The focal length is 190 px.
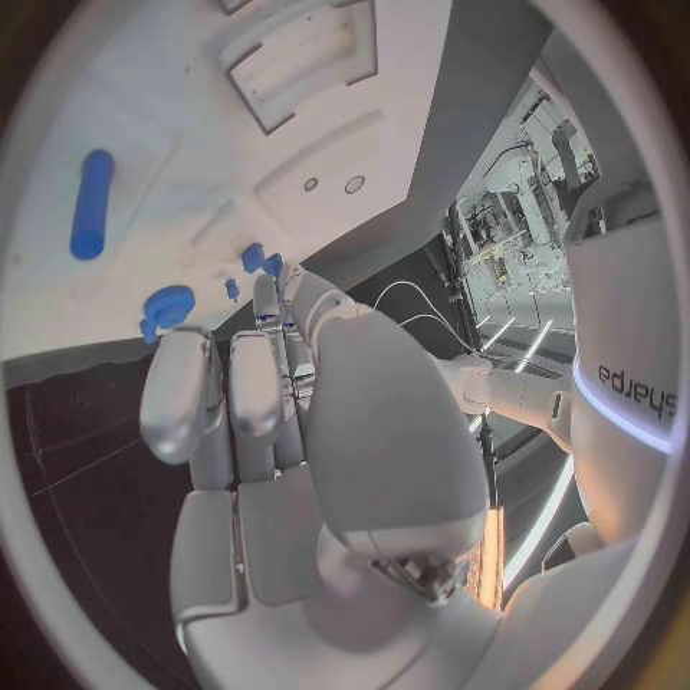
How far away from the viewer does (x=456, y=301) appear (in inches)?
25.42

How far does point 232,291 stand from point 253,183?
4.41 inches

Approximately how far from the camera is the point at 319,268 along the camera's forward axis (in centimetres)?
35.7

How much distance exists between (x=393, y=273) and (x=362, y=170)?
21.01 inches

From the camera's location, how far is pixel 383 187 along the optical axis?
0.669ft

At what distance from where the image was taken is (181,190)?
87 mm

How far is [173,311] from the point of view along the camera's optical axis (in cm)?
16.8

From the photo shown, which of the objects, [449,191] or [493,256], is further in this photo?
[493,256]

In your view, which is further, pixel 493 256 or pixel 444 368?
pixel 493 256

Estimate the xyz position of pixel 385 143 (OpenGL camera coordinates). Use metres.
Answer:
(0.043, 0.146, -0.137)

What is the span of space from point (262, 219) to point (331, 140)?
8.5 cm

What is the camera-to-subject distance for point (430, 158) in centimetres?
18.1

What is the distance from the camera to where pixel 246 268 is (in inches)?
7.19

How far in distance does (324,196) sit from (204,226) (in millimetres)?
112

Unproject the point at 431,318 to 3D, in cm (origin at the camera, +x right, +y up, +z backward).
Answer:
(34.6, 7.5, -66.5)

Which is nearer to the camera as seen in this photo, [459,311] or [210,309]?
[210,309]

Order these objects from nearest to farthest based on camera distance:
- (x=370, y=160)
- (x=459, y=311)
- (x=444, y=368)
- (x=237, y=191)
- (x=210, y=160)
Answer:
(x=210, y=160), (x=237, y=191), (x=370, y=160), (x=444, y=368), (x=459, y=311)

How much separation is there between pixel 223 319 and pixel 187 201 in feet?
0.840

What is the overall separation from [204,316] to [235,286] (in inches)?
4.46

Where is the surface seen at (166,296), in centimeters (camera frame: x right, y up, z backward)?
(-18.2, 4.0, -15.5)

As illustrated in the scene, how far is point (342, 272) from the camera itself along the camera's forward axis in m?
0.451

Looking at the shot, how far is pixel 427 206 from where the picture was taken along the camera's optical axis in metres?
0.313

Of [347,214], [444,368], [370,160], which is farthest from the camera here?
[444,368]
